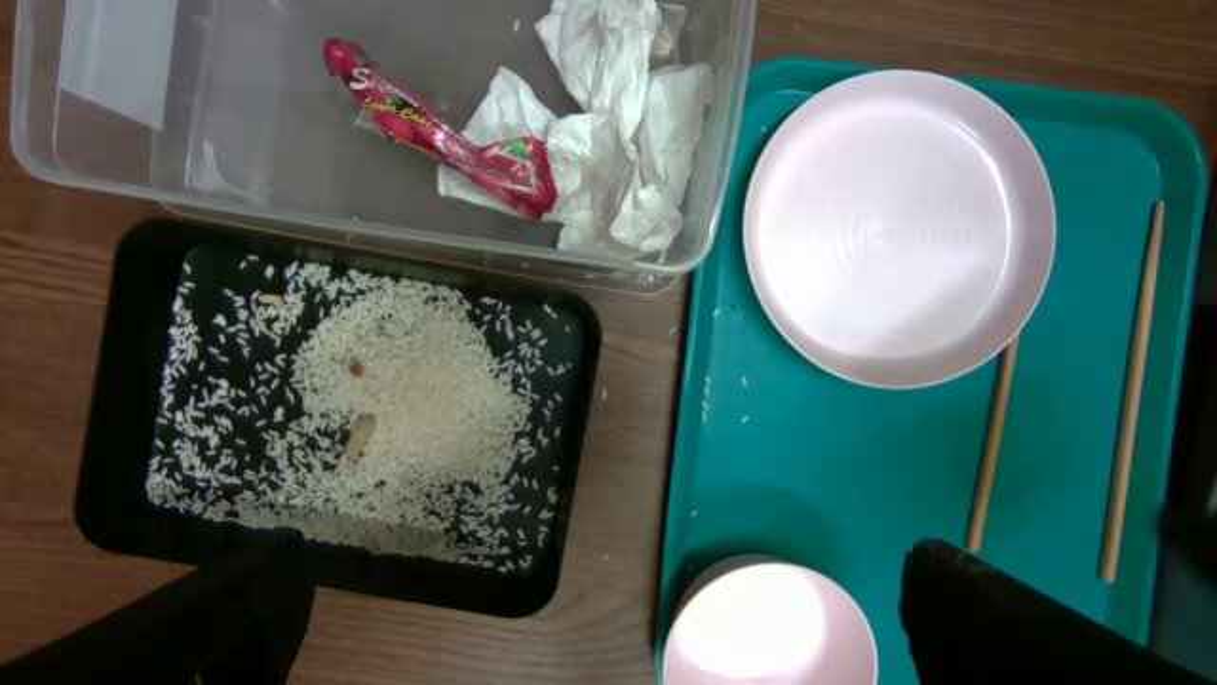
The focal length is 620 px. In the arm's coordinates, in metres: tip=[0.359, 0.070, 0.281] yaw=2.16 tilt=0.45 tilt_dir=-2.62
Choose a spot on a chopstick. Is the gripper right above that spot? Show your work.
Chopstick: at (1134, 377)
Where the gripper would land: (592, 396)
Offset right in the picture ≈ 0.341 m
Offset up in the picture ≈ 0.016 m
Picture right, in the arm's axes = (cos(yaw), sin(yaw)) = (cos(2.16), sin(2.16)) = (-0.556, 0.831)
Picture up, in the arm's axes = (-sin(yaw), cos(yaw)) = (-0.831, -0.556)
Move = offset right × picture right + offset up × picture up = 0.341 × (-0.556, 0.831) + 0.016 × (-0.831, -0.556) = (-0.203, 0.274) m
Goal = tip + move = (0.359, 0.070) + (-0.203, 0.274) = (0.156, 0.344) m
Length of the move = √((-0.203)² + 0.274²) = 0.341 m
Lined up (within 0.02 m)? 0.341 ≥ 0.02, so no
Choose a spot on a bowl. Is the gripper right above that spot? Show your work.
Bowl: at (771, 628)
Where the gripper would land: (592, 396)
Offset right in the picture ≈ 0.111 m
Offset up in the picture ≈ -0.140 m
Picture right, in the arm's axes = (cos(yaw), sin(yaw)) = (cos(2.16), sin(2.16)) = (-0.556, 0.831)
Picture up, in the arm's axes = (-sin(yaw), cos(yaw)) = (-0.831, -0.556)
Move = offset right × picture right + offset up × picture up = 0.111 × (-0.556, 0.831) + (-0.140) × (-0.831, -0.556) = (0.055, 0.170) m
Goal = tip + move = (0.359, 0.070) + (0.055, 0.170) = (0.414, 0.240) m
Length of the move = √(0.055² + 0.170²) = 0.179 m
Lined up (within 0.02 m)? 0.179 ≥ 0.02, so no
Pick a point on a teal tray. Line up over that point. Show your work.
Teal tray: at (822, 484)
Where the gripper would land: (592, 396)
Offset right in the picture ≈ 0.145 m
Offset up in the picture ≈ -0.053 m
Picture right, in the arm's axes = (cos(yaw), sin(yaw)) = (cos(2.16), sin(2.16)) = (-0.556, 0.831)
Picture up, in the arm's axes = (-sin(yaw), cos(yaw)) = (-0.831, -0.556)
Move = offset right × picture right + offset up × picture up = 0.145 × (-0.556, 0.831) + (-0.053) × (-0.831, -0.556) = (-0.037, 0.150) m
Goal = tip + move = (0.359, 0.070) + (-0.037, 0.150) = (0.322, 0.220) m
Length of the move = √((-0.037)² + 0.150²) = 0.154 m
Lined up before moving (within 0.02 m)? 0.154 ≥ 0.02, so no
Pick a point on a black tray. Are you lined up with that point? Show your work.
Black tray: at (128, 526)
Where the gripper would land: (592, 396)
Offset right in the picture ≈ -0.280 m
Offset up in the picture ≈ -0.082 m
Picture right, in the arm's axes = (cos(yaw), sin(yaw)) = (cos(2.16), sin(2.16)) = (-0.556, 0.831)
Picture up, in the arm's axes = (-sin(yaw), cos(yaw)) = (-0.831, -0.556)
Move = offset right × picture right + offset up × picture up = -0.280 × (-0.556, 0.831) + (-0.082) × (-0.831, -0.556) = (0.224, -0.187) m
Goal = tip + move = (0.359, 0.070) + (0.224, -0.187) = (0.583, -0.117) m
Length of the move = √(0.224² + (-0.187)²) = 0.292 m
Lined up (within 0.02 m)? 0.292 ≥ 0.02, so no
